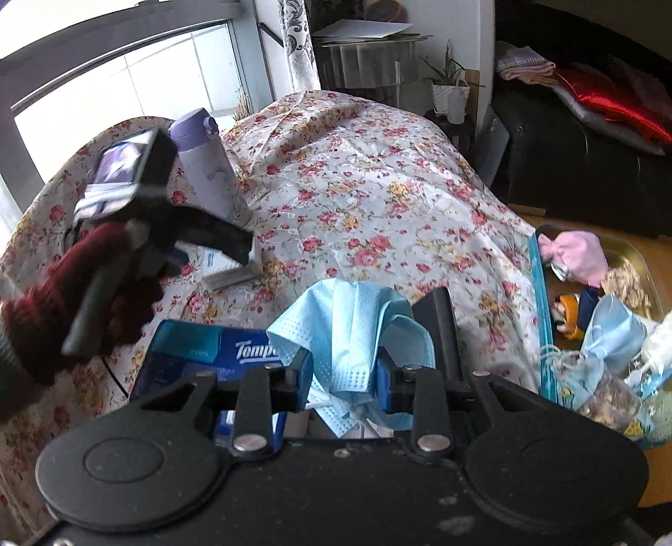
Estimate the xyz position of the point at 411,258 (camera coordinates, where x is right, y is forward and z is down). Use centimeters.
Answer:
(7.9, 35.3, -2.1)

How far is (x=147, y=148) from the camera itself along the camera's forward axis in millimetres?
182

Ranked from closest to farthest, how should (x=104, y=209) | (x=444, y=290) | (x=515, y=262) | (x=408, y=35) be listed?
(x=104, y=209) → (x=444, y=290) → (x=515, y=262) → (x=408, y=35)

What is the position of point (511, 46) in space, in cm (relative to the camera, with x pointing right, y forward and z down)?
(75.0, 95.6, -102.3)

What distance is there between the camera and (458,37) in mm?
801

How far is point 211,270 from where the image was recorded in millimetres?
342

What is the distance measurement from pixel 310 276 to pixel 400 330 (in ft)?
0.707

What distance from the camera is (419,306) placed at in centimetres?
25.5

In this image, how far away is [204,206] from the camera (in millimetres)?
407

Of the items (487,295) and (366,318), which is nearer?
(366,318)

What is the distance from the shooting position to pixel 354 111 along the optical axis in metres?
0.666

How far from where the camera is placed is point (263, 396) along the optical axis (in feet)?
0.264

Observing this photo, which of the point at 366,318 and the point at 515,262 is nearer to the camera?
the point at 366,318

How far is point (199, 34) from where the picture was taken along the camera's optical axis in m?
1.824

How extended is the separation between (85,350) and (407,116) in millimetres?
727

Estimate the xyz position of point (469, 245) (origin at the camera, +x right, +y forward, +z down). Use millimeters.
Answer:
(154, 359, -38)

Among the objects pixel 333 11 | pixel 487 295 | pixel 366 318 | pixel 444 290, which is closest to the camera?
pixel 366 318

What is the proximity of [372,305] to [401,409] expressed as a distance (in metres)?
0.050

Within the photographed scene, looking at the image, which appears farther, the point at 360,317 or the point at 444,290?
the point at 444,290

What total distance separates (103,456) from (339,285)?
11.5cm

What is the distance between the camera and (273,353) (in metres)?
0.225

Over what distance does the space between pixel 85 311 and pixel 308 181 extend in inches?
15.37

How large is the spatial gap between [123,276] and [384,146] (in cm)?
48.3
